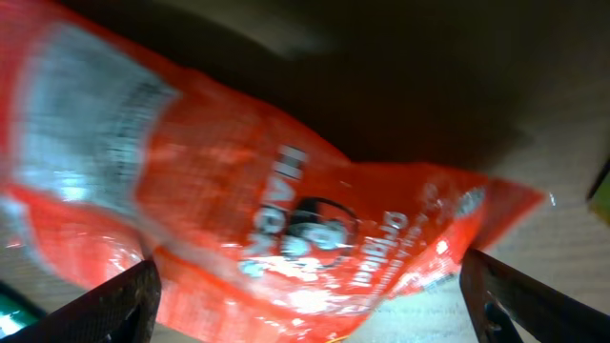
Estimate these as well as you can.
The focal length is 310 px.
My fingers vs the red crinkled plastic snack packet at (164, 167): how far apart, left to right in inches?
Left 1.3 in
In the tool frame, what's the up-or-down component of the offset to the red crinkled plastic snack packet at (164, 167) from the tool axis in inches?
Up 1.6 in
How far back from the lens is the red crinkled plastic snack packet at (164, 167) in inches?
3.0 in
